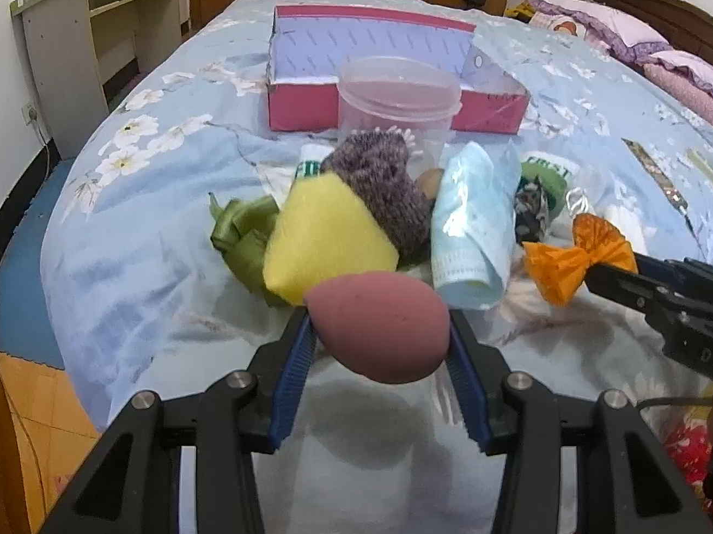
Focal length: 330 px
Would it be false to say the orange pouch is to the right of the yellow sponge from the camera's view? no
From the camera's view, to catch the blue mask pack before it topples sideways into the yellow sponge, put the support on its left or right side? left
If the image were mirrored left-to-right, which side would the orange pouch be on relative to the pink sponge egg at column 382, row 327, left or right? left
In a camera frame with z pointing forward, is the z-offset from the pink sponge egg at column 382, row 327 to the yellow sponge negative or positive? positive
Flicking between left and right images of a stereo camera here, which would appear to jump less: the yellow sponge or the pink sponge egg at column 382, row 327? the yellow sponge
